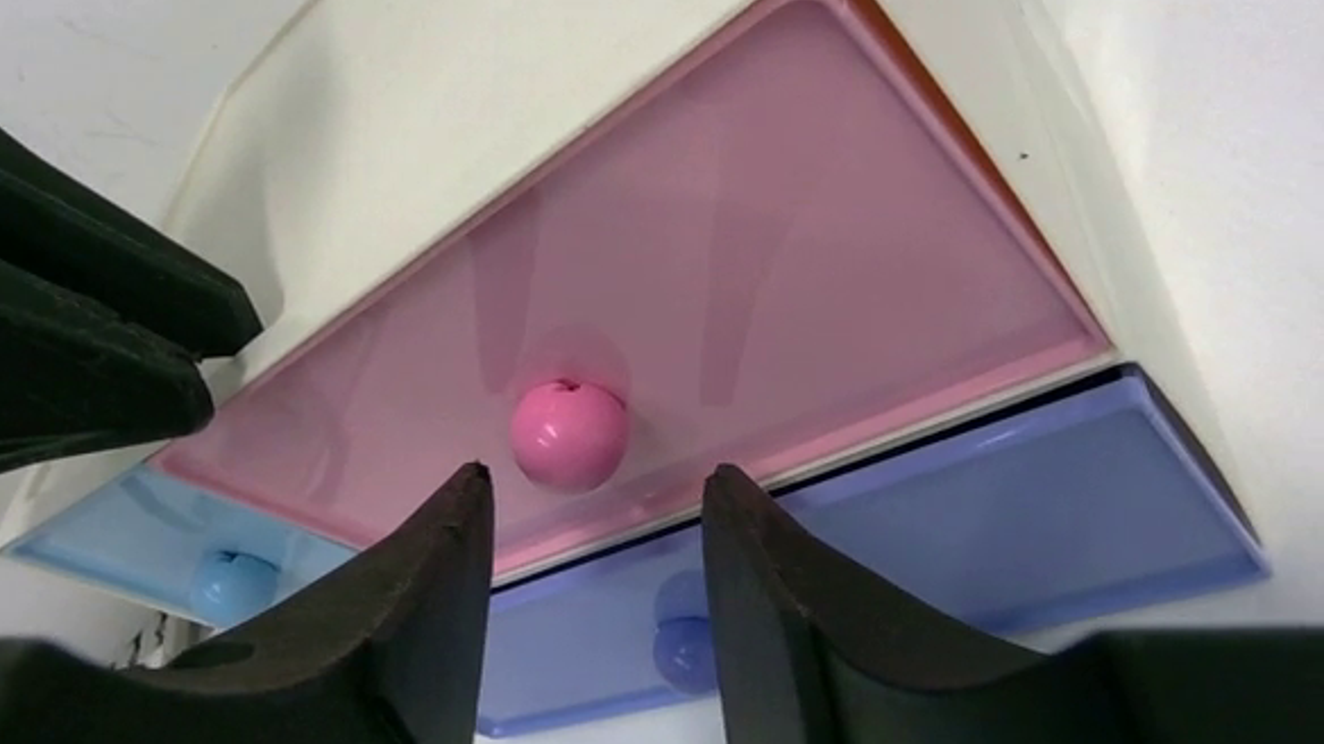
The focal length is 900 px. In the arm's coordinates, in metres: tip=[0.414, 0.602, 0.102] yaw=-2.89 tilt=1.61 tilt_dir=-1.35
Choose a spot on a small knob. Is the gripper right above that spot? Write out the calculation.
Small knob: pixel (570, 425)
Where the gripper would land: (598, 485)
Gap right in the picture ≈ 0.009 m (as if seen from straight overhead; perspective puts the point's pixel left of the landing spot)
Gap up in the picture ≈ -0.002 m
Picture right, in the arm's axes = (cos(yaw), sin(yaw)) = (cos(-2.89), sin(-2.89)) = (-0.969, -0.249)
Picture up, in the arm's axes = (-sin(yaw), cos(yaw)) = (0.249, -0.969)
Move = gap right · picture right + gap up · picture up = 0.009 · (-0.969, -0.249) + (-0.002) · (0.249, -0.969) = (-0.009, 0.000) m
New position = tip + move = (0.414, 0.602) + (-0.009, 0.000) = (0.405, 0.602) m
Distance to move = √((-0.009)² + 0.000²) = 0.009 m
Lined up (within 0.02 m)? 0.009 < 0.02, so yes
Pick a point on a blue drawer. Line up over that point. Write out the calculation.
Blue drawer: pixel (1068, 509)
Where the gripper would land: (598, 485)
Gap right in the picture ≈ 0.057 m
Gap up in the picture ≈ -0.003 m
Picture right, in the arm's axes = (cos(yaw), sin(yaw)) = (cos(-2.89), sin(-2.89)) = (-0.969, -0.249)
Picture up, in the arm's axes = (-sin(yaw), cos(yaw)) = (0.249, -0.969)
Move = gap right · picture right + gap up · picture up = 0.057 · (-0.969, -0.249) + (-0.003) · (0.249, -0.969) = (-0.056, -0.011) m
New position = tip + move = (0.414, 0.602) + (-0.056, -0.011) = (0.358, 0.591) m
Distance to move = √((-0.056)² + (-0.011)²) = 0.057 m
Lined up to begin with (within 0.02 m)? 0.057 ≥ 0.02, so no
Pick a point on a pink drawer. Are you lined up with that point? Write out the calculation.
Pink drawer: pixel (783, 255)
Where the gripper would land: (598, 485)
Gap right in the picture ≈ 0.051 m
Gap up in the picture ≈ -0.002 m
Picture right, in the arm's axes = (cos(yaw), sin(yaw)) = (cos(-2.89), sin(-2.89)) = (-0.969, -0.249)
Picture up, in the arm's axes = (-sin(yaw), cos(yaw)) = (0.249, -0.969)
Move = gap right · picture right + gap up · picture up = 0.051 · (-0.969, -0.249) + (-0.002) · (0.249, -0.969) = (-0.050, -0.011) m
New position = tip + move = (0.414, 0.602) + (-0.050, -0.011) = (0.364, 0.591) m
Distance to move = √((-0.050)² + (-0.011)²) = 0.051 m
Lined up (within 0.02 m)? 0.051 ≥ 0.02, so no
